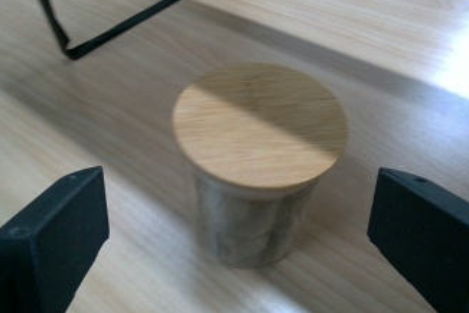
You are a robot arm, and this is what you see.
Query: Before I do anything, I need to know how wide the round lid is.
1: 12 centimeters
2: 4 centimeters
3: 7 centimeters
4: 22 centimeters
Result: 3
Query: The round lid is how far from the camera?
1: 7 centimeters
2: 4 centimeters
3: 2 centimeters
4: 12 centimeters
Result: 4
